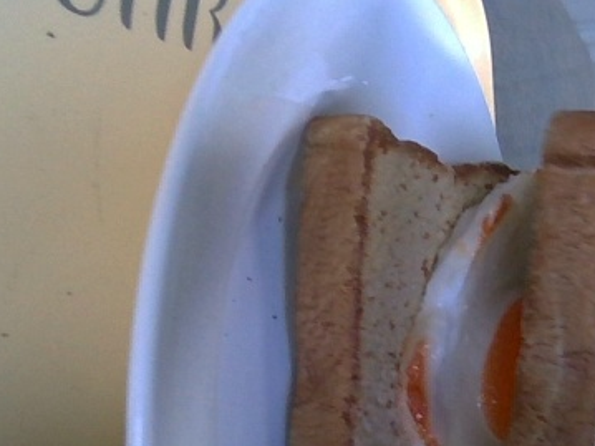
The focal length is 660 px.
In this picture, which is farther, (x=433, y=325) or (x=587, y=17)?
(x=587, y=17)

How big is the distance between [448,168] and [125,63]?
0.065 m

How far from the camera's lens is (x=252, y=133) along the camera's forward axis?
107mm

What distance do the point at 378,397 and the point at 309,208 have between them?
3.4 centimetres

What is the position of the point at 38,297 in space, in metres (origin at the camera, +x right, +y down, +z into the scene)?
(-0.042, 0.012, 0.111)

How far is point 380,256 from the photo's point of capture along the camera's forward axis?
0.111 metres

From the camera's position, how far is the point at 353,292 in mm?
109

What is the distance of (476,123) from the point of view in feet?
0.616

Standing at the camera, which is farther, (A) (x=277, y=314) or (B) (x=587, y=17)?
(B) (x=587, y=17)

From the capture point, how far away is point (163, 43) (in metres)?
0.143

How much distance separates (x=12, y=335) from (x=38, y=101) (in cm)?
3.9

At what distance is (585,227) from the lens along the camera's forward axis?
0.309 feet

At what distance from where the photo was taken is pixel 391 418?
0.111m

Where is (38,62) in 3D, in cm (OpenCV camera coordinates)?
(-4.2, -2.6, 11.8)

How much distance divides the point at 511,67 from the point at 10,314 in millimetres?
369

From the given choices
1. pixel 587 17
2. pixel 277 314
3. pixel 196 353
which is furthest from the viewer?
pixel 587 17

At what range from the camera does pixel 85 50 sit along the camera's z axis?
0.126 m

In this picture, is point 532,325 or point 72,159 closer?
point 532,325

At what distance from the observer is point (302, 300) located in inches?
4.37

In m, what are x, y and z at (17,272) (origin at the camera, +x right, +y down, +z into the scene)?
(-0.044, 0.008, 0.108)

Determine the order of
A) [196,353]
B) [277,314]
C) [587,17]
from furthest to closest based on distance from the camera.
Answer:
[587,17] > [277,314] > [196,353]

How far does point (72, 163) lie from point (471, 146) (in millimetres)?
113
